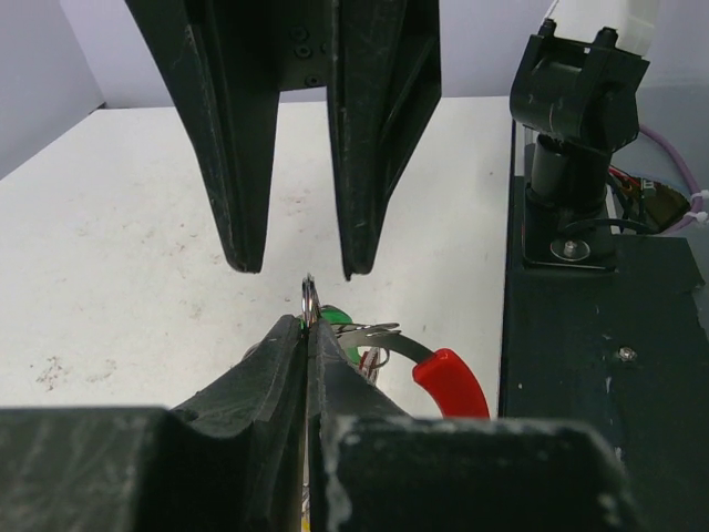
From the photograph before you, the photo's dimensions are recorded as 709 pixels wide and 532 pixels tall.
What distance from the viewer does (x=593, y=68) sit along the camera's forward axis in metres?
0.344

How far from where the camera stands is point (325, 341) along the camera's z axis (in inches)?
4.61

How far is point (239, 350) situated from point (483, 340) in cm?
18.7

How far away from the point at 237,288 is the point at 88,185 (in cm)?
33.6

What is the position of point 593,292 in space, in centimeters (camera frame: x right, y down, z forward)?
(18.4, 2.0, 38.1)

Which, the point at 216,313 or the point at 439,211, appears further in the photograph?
the point at 439,211

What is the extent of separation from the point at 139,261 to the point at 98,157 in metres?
0.295

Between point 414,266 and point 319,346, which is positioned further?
point 414,266

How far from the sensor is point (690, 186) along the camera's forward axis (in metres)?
0.463

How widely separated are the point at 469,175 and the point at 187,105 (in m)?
0.428

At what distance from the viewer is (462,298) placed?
0.392 m

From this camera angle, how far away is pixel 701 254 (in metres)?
0.399

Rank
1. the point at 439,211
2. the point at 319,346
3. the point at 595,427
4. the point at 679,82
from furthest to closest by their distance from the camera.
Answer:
the point at 679,82 > the point at 439,211 > the point at 595,427 > the point at 319,346

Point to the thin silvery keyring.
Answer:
[308, 298]

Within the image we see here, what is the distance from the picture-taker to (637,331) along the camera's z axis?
1.145 feet

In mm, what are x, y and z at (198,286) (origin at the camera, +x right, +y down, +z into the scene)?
(-146, 19, 439)

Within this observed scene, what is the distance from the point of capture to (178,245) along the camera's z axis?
49.2 cm

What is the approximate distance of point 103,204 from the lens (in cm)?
57.5
